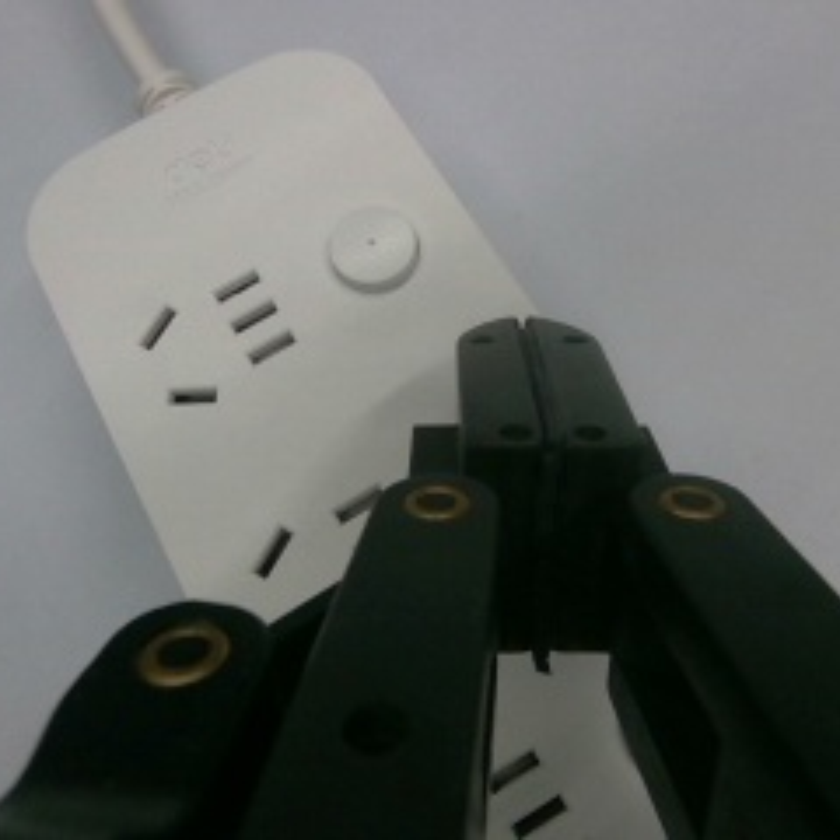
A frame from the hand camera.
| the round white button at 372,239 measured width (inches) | 0.6 |
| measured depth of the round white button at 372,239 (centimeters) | 12.6 |
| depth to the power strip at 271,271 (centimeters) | 12.7 |
